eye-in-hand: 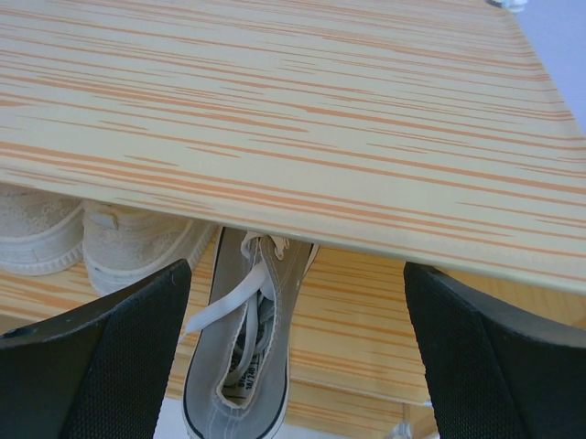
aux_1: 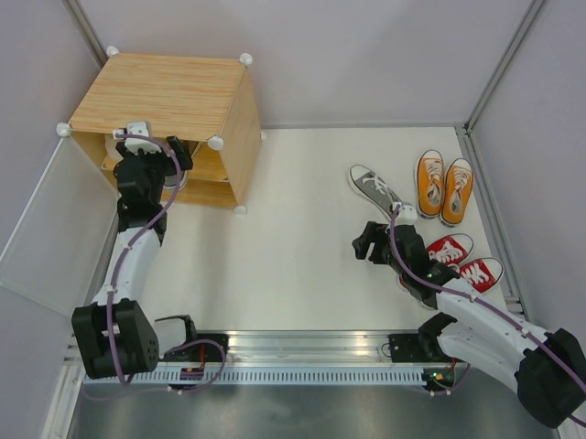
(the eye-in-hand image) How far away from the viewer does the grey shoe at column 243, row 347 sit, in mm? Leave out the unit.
221
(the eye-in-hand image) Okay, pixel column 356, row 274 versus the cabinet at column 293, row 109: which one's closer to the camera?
cabinet at column 293, row 109
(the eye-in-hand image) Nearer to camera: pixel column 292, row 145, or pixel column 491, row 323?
pixel column 491, row 323
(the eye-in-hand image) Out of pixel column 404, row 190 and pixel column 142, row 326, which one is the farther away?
pixel column 404, row 190
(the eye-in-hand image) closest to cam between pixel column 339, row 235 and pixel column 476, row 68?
pixel column 339, row 235
